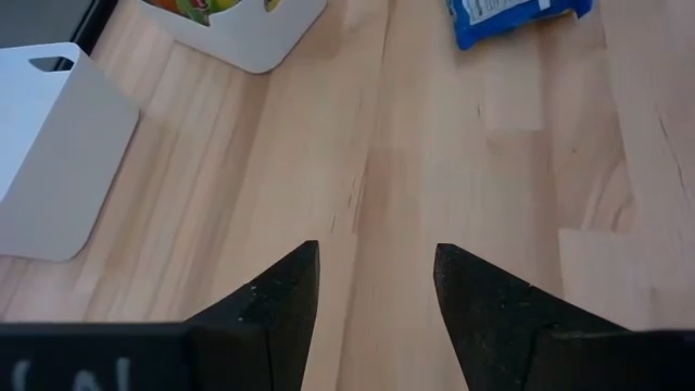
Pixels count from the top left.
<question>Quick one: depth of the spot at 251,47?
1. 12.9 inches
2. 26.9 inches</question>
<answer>1</answer>
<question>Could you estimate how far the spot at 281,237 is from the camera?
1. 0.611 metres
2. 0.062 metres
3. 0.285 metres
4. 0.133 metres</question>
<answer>3</answer>
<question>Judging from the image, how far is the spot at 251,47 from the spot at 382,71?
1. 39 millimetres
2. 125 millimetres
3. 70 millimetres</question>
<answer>2</answer>
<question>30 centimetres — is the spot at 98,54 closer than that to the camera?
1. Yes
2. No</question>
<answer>2</answer>
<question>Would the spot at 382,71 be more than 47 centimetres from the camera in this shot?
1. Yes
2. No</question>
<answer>2</answer>
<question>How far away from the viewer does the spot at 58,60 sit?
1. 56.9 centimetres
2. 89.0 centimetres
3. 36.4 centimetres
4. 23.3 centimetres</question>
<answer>3</answer>
